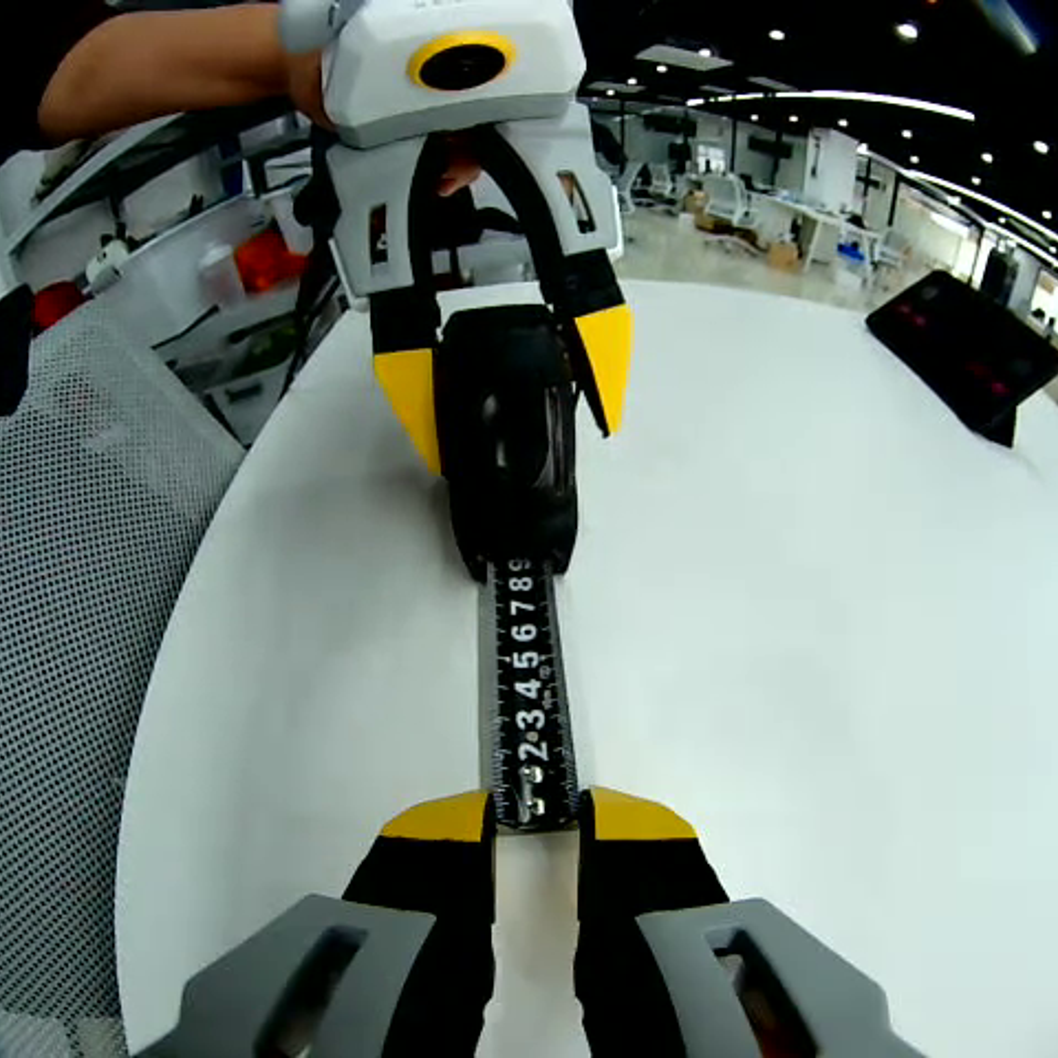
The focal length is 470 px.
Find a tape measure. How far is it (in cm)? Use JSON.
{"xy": [530, 728], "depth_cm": 12.8}
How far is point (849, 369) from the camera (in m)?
0.300
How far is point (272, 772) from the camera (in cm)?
12.9
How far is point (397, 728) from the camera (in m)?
0.141
